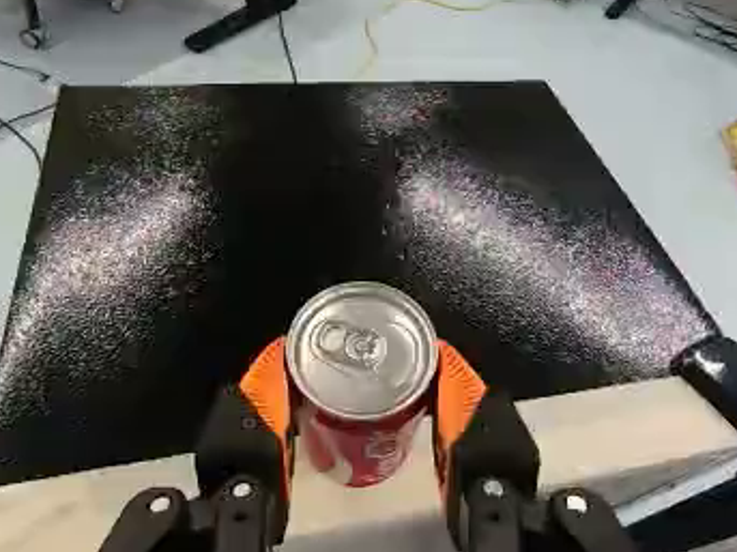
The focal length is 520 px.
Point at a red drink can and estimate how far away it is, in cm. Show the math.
Pixel: (359, 344)
Edges: (286, 361), (424, 402)
Apparent size = √((424 − 286)² + (402 − 361)²) = 144 px
Actual size ≈ 5.0 cm
Distance = focal length × actual size / apparent size = 520 × 5.0 / 144 = 18.1 cm
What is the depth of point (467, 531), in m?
0.120
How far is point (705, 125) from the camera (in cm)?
211.0
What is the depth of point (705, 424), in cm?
31.9
